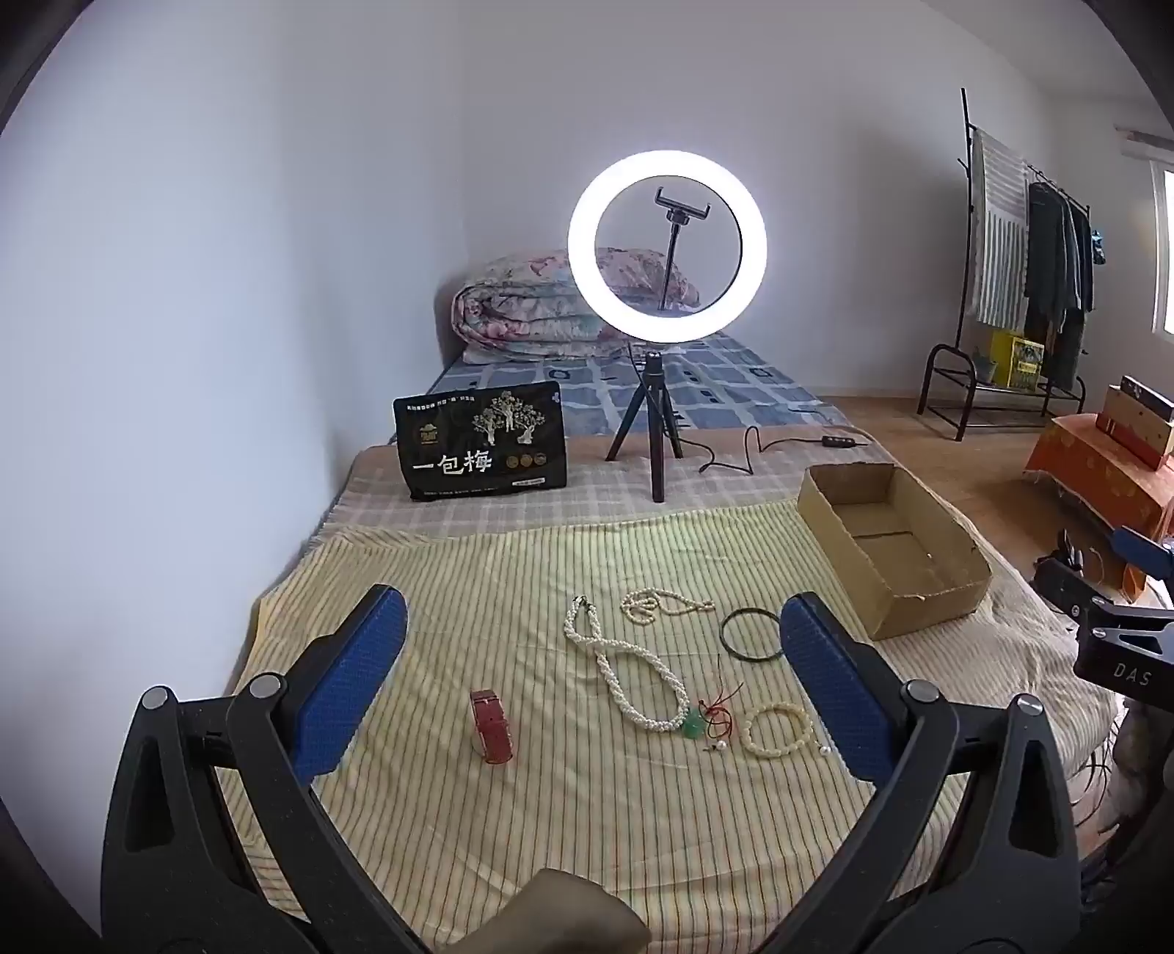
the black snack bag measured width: 5.7 inches.
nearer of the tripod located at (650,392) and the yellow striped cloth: The yellow striped cloth.
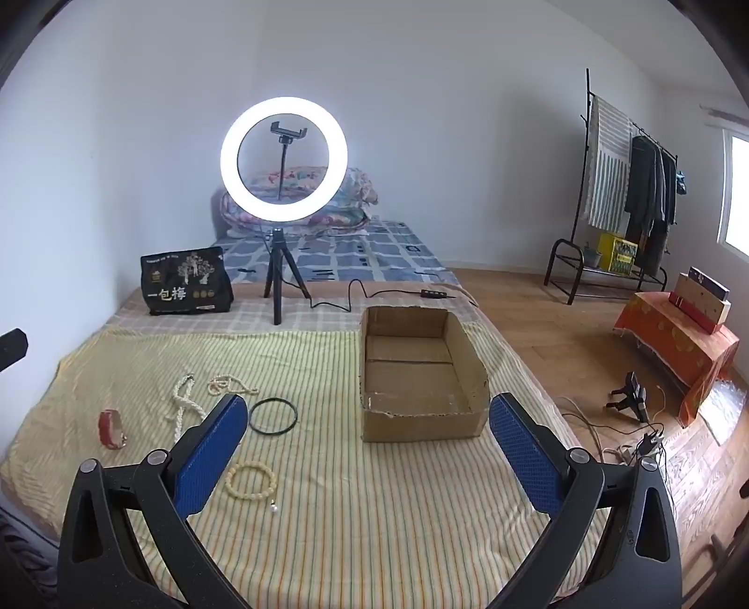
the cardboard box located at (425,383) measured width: 7.6 inches.
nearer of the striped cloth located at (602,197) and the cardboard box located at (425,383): The cardboard box.
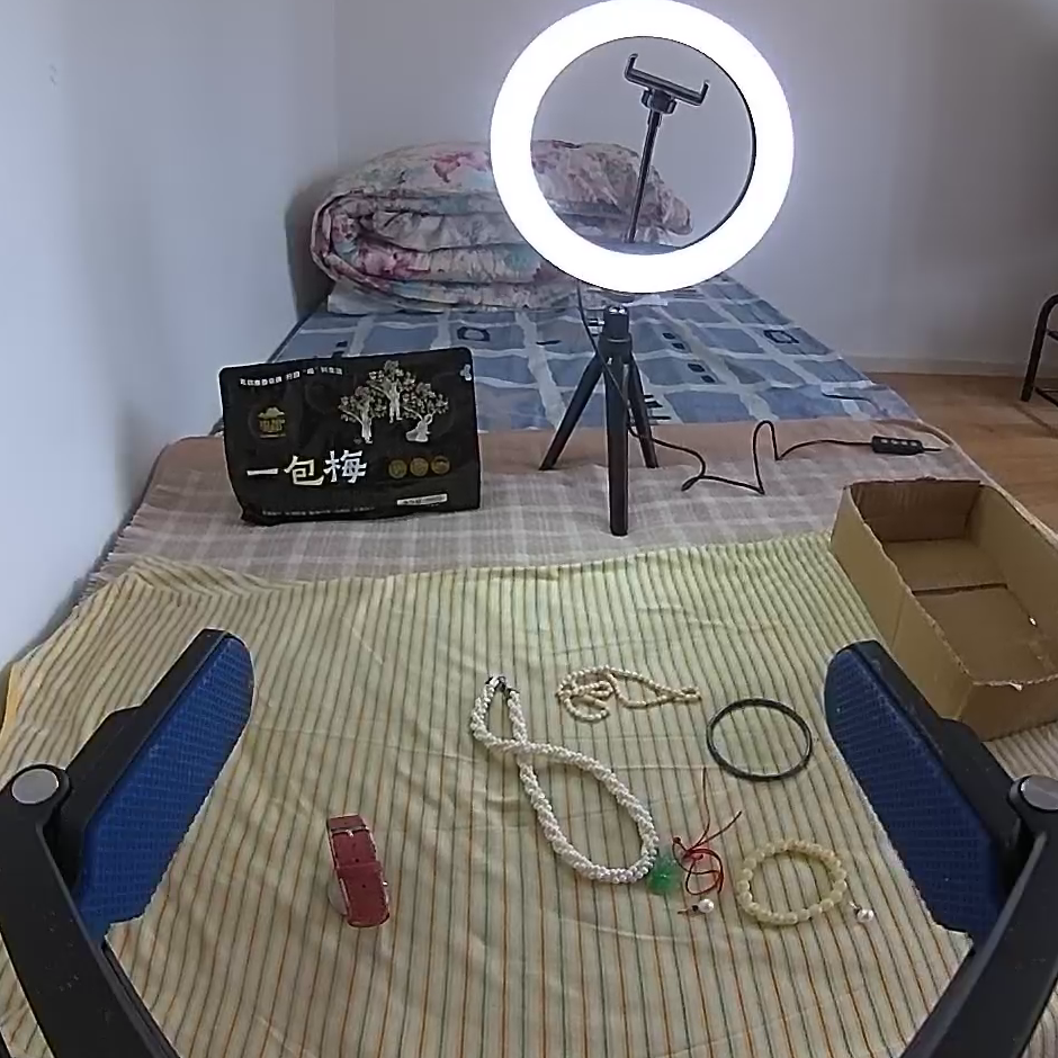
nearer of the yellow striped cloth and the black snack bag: The yellow striped cloth.
